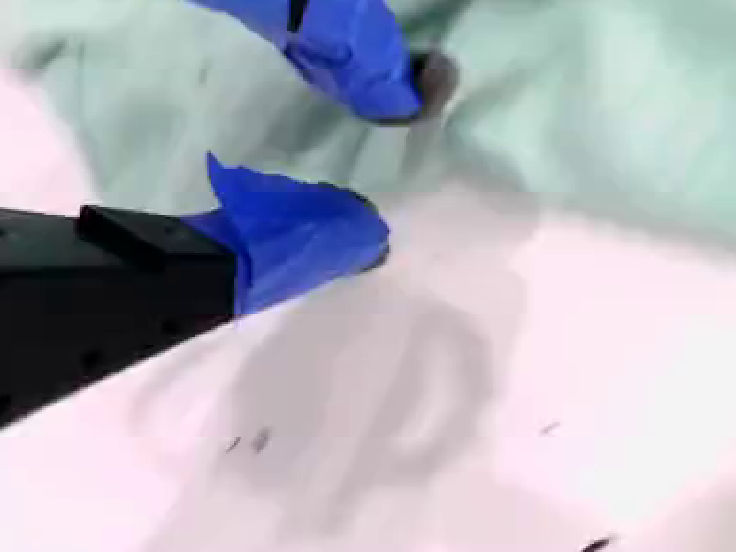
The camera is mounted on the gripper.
**Question:** Say the depth of the spot at pixel x=712, y=428. Measure in millimeters. Leave out the unit.
**Answer:** 133

**Question:** Compute the depth of the spot at pixel x=466, y=483 in camera coordinates. Measure in millimeters. Leave out the unit.
**Answer:** 157

**Question:** depth from camera for the spot at pixel x=508, y=391
Measure in millimeters. Leave out the unit.
**Answer:** 154

**Question:** Do you think the spot at pixel x=35, y=200 or the spot at pixel x=581, y=294 is closer to the camera?
**Answer:** spot at pixel x=581, y=294

**Question:** Report the depth value at the spot at pixel x=587, y=303. Measure in millimeters. Leave out the unit.
**Answer:** 146

**Question:** Tell me how far it is between the spot at pixel x=712, y=428 and the spot at pixel x=466, y=483. Measure in millimeters. Leave out the unit.
**Answer:** 48

**Question:** How far away does the spot at pixel x=723, y=529 sit from the point where this was shot in millimeters? Leave out the unit.
**Answer:** 131

